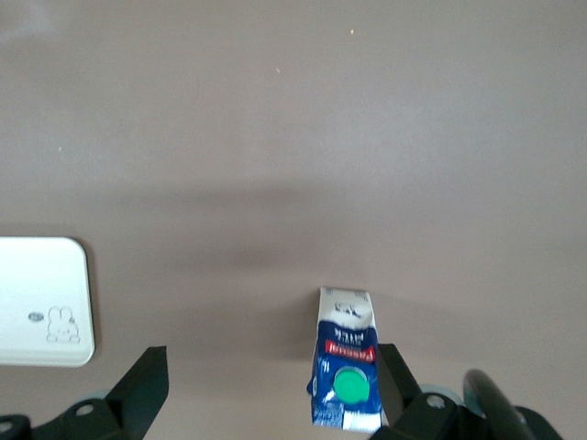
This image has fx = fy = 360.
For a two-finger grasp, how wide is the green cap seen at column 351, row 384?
About 3.6 centimeters across.
